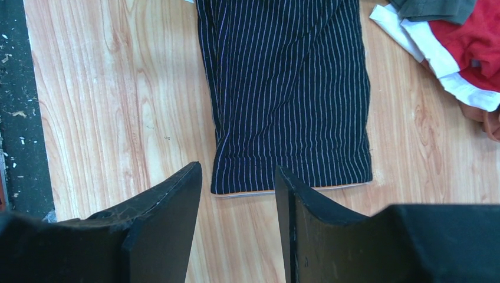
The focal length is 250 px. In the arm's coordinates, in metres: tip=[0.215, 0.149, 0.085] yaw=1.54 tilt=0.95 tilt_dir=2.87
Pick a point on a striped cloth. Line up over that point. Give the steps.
Striped cloth: at (283, 49)
Spot straight below the gripper: (218, 164)
Error right in the picture ~ 0.060 m
Error up in the picture ~ 0.103 m
Picture right, in the arm's axes = (cos(yaw), sin(yaw)) = (cos(1.54), sin(1.54)) = (0.031, 1.000)
Picture up, in the arm's axes = (-sin(yaw), cos(yaw)) = (-1.000, 0.031)
Move = error right * picture right + error up * picture up = 0.060 * (0.031, 1.000) + 0.103 * (-1.000, 0.031) = (-0.101, 0.063) m
New position = tip + move = (0.215, 0.149) + (-0.101, 0.063) = (0.114, 0.212) m
Distance to move = sqrt((-0.101)**2 + 0.063**2) = 0.119 m
Lined up before moving (within 0.02 m)? 0.119 >= 0.02, so no
